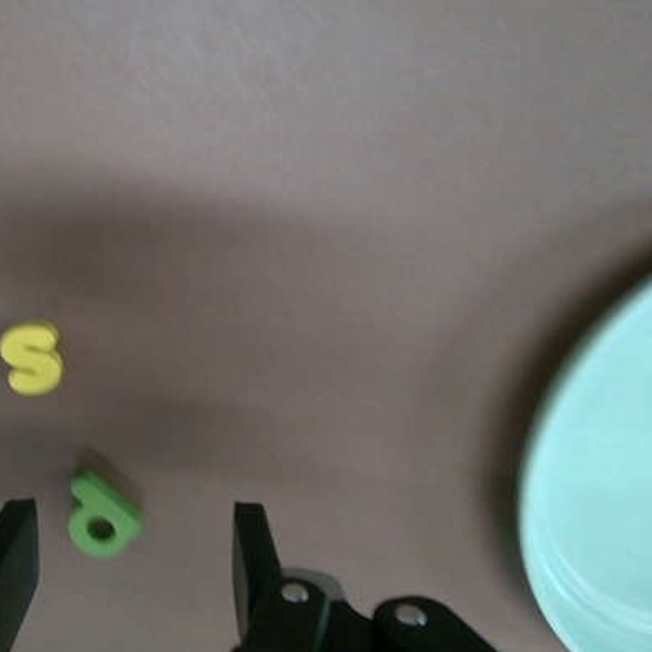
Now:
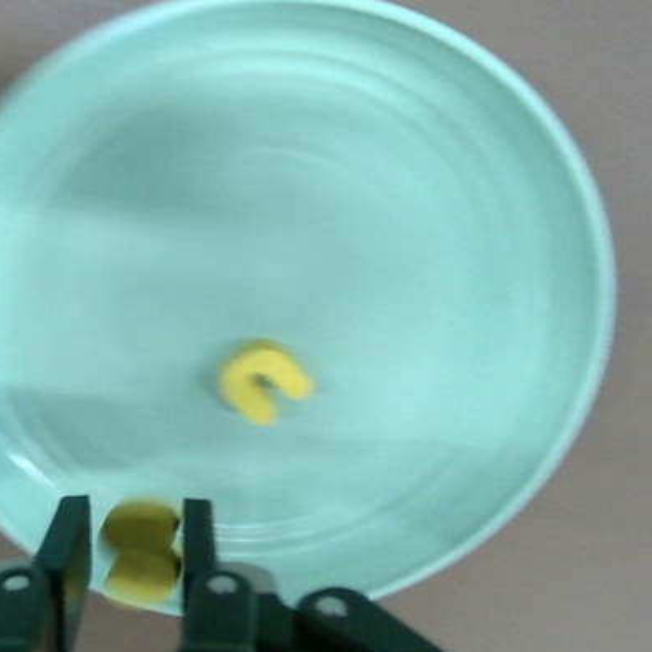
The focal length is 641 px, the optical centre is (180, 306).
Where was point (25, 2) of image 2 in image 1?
[629, 182]
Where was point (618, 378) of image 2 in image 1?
out of view
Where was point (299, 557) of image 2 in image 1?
out of view
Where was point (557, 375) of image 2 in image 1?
out of view
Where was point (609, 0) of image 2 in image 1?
out of view
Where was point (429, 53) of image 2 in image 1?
out of view
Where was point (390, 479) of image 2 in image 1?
out of view
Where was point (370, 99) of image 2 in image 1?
out of view
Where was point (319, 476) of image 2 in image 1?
out of view
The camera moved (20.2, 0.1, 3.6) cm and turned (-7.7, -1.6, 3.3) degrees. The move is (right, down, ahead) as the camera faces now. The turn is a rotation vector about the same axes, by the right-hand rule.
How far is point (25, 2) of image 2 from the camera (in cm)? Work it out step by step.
In image 1: (629, 182)
Lens distortion: small
Corrected for the turn = (629, 182) rotated by (7.7, 1.6, -3.3) degrees = (664, 58)
Parallax in x = 664 - 25 = 639 px
Pixels from centre = 664 - 180 = 484 px
Depth = (focal length · move right - pixels from centre · move ahead) / parallax = (641 · 20.2 - 484 · 3.6) / 639 = (12948.2 - 1742.4) / 639 = 11205.8 / 639 = 17.5 cm
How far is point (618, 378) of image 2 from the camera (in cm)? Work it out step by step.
In image 1: out of view, so can't triangulate
Estimated depth ≈ 21.6 cm
